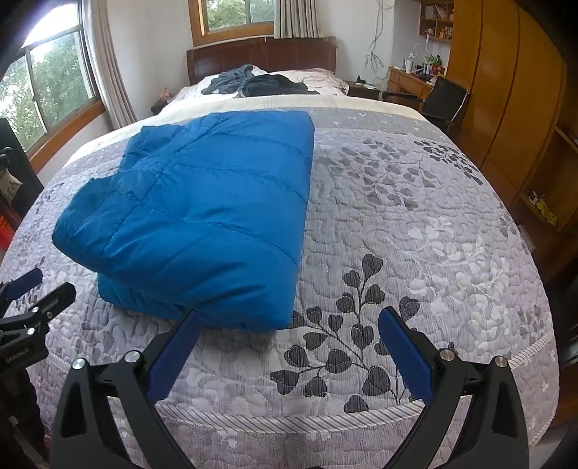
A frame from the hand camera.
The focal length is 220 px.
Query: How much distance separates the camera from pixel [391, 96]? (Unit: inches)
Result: approx. 55.1 in
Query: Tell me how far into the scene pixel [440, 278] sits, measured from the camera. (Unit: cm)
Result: approx. 20.7 cm
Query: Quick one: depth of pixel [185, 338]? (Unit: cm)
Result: approx. 8.9 cm
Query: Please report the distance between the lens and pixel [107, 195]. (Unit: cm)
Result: approx. 12.9 cm
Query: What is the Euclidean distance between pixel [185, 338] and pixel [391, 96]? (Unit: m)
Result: approx. 2.058 m
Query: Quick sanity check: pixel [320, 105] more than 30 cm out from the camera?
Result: yep
